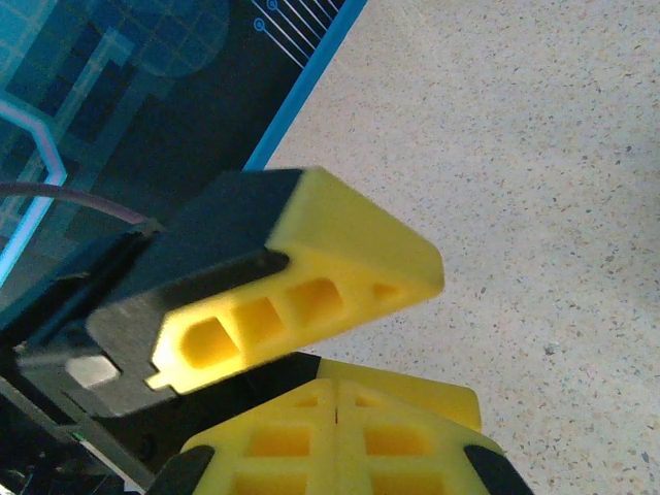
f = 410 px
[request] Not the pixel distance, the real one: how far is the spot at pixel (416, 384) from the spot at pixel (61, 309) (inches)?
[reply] 4.0
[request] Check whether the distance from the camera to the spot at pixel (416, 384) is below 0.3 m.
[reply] yes
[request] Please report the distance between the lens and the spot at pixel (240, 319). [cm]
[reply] 7.9
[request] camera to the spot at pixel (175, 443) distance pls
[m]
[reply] 0.107
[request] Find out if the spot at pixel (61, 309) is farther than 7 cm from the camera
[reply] yes
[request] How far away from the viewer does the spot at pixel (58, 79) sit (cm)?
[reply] 48.9
